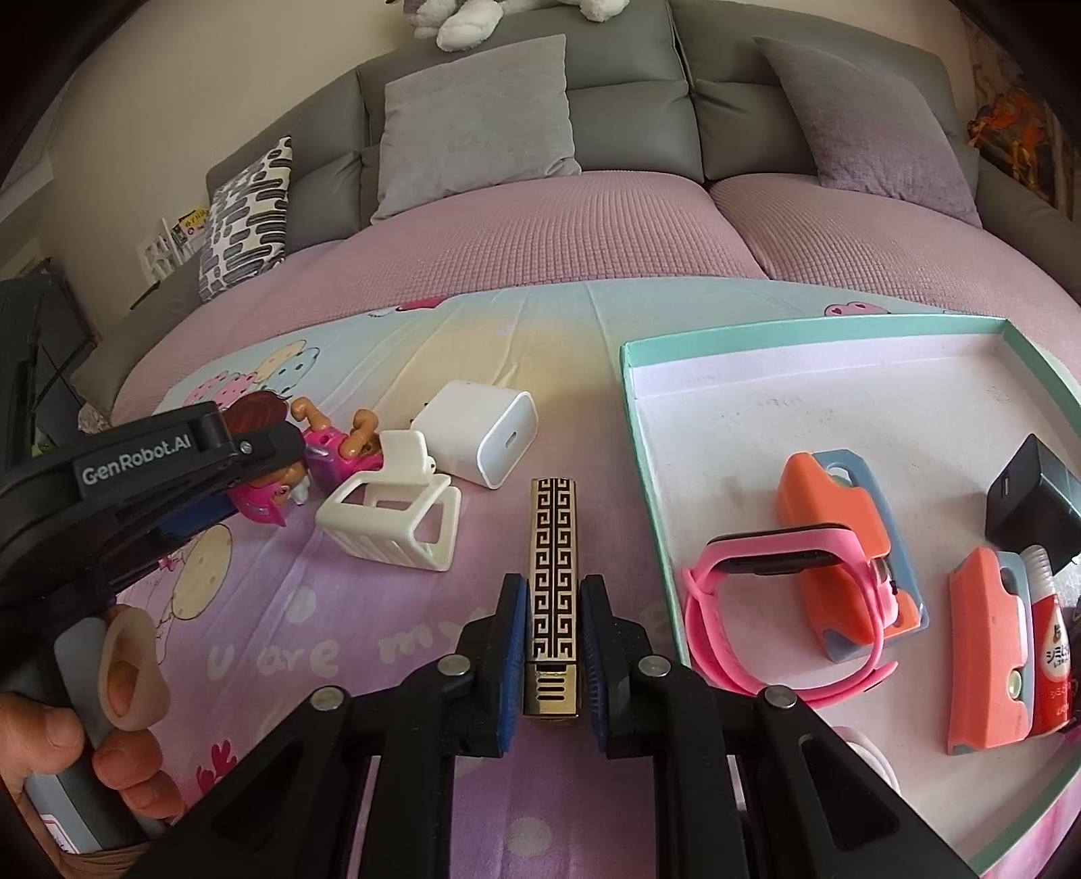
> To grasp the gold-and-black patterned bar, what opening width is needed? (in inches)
~0.5 in
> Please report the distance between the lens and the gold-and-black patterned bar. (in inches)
~4.8 in
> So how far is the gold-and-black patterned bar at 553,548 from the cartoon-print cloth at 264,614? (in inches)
~5.7 in
